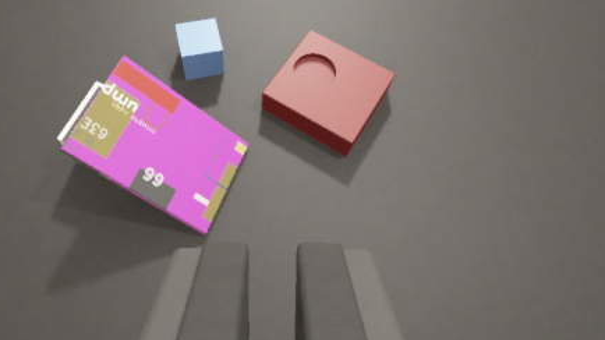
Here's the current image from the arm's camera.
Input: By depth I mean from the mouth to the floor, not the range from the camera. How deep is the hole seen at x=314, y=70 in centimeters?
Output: 0.5
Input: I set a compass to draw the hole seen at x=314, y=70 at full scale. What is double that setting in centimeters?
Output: 3.2
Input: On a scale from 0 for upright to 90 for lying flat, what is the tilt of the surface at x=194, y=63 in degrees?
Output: 0
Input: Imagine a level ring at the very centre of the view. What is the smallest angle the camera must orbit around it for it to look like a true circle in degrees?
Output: 24
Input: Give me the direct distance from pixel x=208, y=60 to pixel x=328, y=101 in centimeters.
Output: 9.5
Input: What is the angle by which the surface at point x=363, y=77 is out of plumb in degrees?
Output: 90
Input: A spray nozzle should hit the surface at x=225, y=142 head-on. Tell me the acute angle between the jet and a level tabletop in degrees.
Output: 56
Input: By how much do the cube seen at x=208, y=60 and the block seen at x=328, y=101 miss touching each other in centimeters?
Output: 4.2
